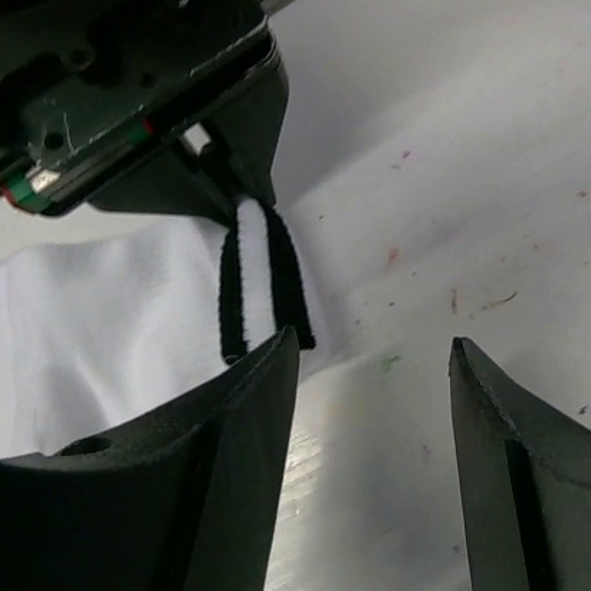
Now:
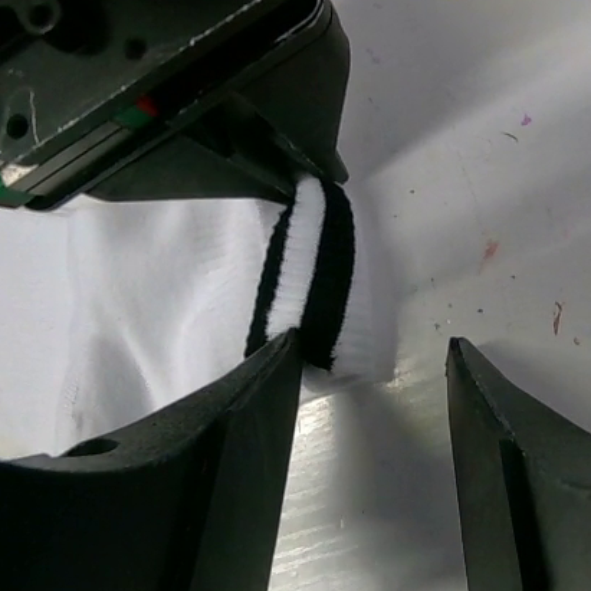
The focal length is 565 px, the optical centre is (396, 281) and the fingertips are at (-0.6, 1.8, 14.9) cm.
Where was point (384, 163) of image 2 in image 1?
[295, 198]
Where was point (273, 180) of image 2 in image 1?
[222, 200]
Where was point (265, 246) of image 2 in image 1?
[214, 264]
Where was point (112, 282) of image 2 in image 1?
[61, 314]
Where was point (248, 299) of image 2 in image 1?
[203, 313]
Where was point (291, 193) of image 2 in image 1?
[232, 214]
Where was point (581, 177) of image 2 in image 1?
[454, 192]
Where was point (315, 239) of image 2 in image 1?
[265, 249]
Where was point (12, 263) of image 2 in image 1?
out of view
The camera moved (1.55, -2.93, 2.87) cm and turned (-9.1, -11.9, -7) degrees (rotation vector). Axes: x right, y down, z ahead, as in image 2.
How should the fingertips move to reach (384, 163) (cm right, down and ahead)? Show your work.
Match in image 1: (295, 198)
Lens distortion: small
With the camera's turn undone = (295, 198) rotated by (9.1, 11.9, 7) degrees = (428, 100)
Disparity in y = 100 - 163 = -63 px
Pixels from centre = 100 - 281 = -181 px
Depth = (focal length · move down - pixels from centre · move ahead) / disparity = (565 · (-2.93) - (-181) · 2.87) / (-63) = (-1655.45 - (-519.47)) / (-63) = -1135.98 / (-63) = 18.0 cm
Right of the camera = (x - centre x) · depth / focal length = (384 - 396) · 18.0 / 565 = -0.4 cm
Down from the camera = (y - centre y) · depth / focal length = (163 - 281) · 18.0 / 565 = -3.8 cm
From the fingertips = (right, down, depth) - fingertips = (-0.4, -3.8, 18.0) - (-0.6, 1.8, 14.9) = (0.2, -5.6, 3.1) cm
If I closed now, would that point be between the fingertips? no
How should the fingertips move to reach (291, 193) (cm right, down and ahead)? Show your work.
Match in image 1: (232, 214)
Lens distortion: small
With the camera's turn undone = (232, 214) rotated by (9.1, 11.9, 7) degrees = (365, 112)
Disparity in y = 112 - 193 = -81 px
Pixels from centre = 112 - 281 = -169 px
Depth = (focal length · move down - pixels from centre · move ahead) / disparity = (565 · (-2.93) - (-169) · 2.87) / (-81) = (-1655.45 - (-485.03)) / (-81) = -1170.42 / (-81) = 14.4 cm
Right of the camera = (x - centre x) · depth / focal length = (291 - 396) · 14.4 / 565 = -2.7 cm
Down from the camera = (y - centre y) · depth / focal length = (193 - 281) · 14.4 / 565 = -2.2 cm
From the fingertips = (right, down, depth) - fingertips = (-2.7, -2.2, 14.4) - (-0.6, 1.8, 14.9) = (-2.1, -4.0, -0.5) cm
If I closed now, would that point be between the fingertips? no
